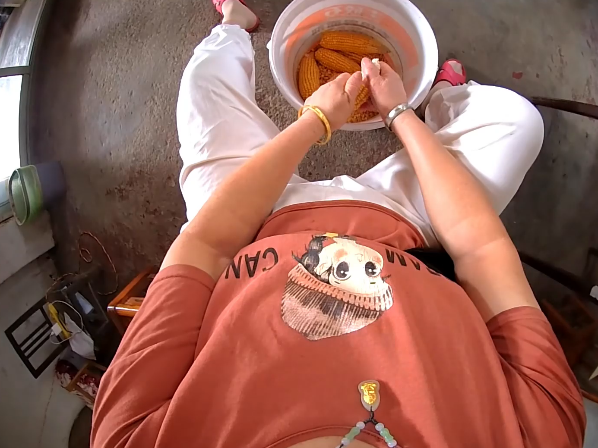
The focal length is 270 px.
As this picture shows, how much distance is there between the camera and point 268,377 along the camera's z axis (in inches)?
5.97

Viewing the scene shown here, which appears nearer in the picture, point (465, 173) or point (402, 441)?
point (402, 441)

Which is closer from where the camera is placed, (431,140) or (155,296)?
(155,296)

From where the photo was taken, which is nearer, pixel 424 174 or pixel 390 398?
pixel 390 398

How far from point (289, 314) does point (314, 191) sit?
0.688ft

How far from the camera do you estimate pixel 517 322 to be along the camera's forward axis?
17.0cm

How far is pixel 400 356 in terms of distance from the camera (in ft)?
0.52

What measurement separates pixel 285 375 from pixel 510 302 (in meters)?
0.23

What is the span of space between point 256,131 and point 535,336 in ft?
1.58

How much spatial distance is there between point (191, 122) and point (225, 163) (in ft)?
0.34

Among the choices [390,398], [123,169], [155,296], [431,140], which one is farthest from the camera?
[123,169]

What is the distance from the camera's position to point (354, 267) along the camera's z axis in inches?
8.99

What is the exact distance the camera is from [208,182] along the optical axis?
414 millimetres

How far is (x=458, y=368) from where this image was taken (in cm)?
14.3

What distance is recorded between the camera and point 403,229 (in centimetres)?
32.3

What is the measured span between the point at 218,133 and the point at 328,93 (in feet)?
0.61

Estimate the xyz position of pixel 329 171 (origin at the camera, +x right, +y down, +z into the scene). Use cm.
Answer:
(9.2, -16.2, 81.4)

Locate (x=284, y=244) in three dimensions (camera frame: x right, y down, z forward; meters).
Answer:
(-0.015, 0.021, 0.265)

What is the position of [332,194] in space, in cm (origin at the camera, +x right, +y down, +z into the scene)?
(4.4, -4.0, 35.4)

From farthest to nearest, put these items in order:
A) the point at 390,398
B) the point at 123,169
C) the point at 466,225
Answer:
1. the point at 123,169
2. the point at 466,225
3. the point at 390,398

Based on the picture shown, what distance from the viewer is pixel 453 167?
1.004ft

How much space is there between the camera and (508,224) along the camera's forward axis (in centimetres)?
82.0

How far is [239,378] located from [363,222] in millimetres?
227
